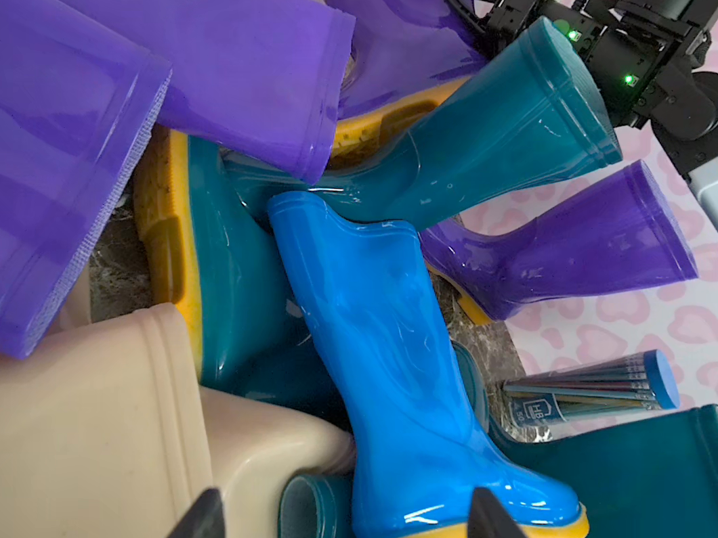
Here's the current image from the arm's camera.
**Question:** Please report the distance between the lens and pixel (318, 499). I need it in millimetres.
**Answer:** 261 mm

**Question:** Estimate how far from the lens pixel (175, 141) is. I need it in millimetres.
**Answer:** 296 mm

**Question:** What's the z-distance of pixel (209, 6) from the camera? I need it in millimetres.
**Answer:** 300 mm

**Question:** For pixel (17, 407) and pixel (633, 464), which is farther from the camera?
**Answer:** pixel (633, 464)

